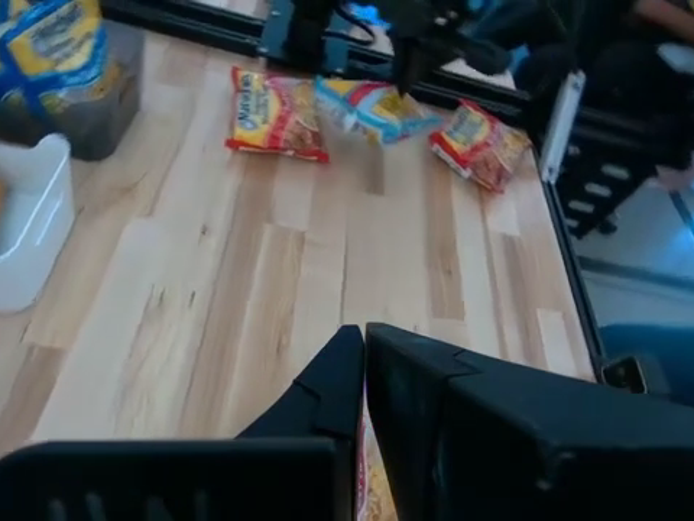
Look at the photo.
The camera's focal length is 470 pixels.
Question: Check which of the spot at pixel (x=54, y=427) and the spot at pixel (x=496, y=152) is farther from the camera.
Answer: spot at pixel (x=496, y=152)

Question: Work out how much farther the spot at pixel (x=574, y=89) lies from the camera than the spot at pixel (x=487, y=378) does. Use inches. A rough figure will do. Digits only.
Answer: 24

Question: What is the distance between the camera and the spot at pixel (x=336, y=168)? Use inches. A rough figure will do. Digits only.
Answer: 23

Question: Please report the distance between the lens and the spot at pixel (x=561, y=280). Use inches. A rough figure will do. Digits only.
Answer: 23

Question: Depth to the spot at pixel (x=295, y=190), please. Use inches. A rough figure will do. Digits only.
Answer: 21

